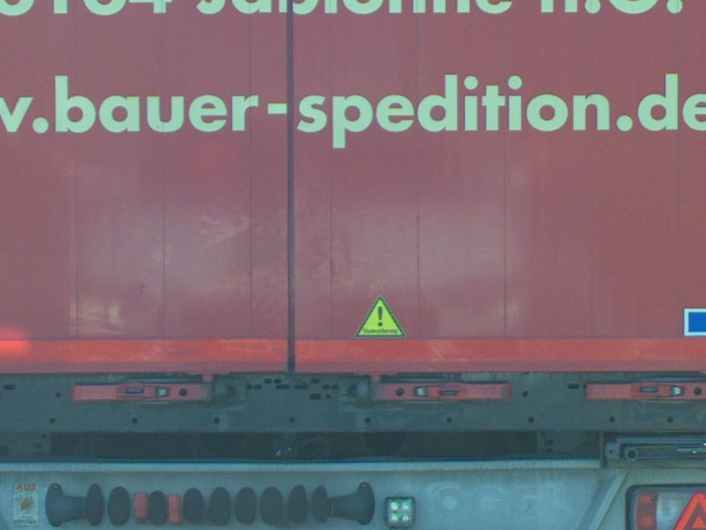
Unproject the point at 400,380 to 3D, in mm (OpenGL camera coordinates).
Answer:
(109, -262, -6448)

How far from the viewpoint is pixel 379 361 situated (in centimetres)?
647

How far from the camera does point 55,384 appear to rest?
21.5ft

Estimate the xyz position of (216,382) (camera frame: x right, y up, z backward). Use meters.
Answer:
(-0.31, -0.27, -6.53)

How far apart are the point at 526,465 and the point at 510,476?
62 millimetres

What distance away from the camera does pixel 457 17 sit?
663cm

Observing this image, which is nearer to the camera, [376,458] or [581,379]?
[581,379]

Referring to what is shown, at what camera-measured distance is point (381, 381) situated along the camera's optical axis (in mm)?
6447

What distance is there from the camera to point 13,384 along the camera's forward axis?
654 centimetres

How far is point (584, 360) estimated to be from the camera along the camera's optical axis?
6489 mm

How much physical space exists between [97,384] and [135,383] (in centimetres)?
10

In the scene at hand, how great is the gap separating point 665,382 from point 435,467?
7.36 ft

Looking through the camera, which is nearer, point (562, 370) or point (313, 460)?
point (562, 370)

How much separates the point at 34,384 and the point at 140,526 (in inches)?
19.2

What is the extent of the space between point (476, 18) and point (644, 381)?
94 centimetres

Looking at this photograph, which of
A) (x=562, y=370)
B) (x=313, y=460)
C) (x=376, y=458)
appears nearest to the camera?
(x=562, y=370)

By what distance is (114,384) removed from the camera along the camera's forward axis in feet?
21.5

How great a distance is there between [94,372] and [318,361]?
1.67ft

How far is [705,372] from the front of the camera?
6515 mm

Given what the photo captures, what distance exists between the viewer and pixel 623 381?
6456 mm

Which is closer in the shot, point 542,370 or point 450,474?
point 542,370

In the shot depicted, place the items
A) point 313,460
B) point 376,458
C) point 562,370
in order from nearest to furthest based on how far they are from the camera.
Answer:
point 562,370
point 376,458
point 313,460

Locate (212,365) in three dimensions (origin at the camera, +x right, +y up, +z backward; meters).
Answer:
(-0.32, -0.23, -6.50)
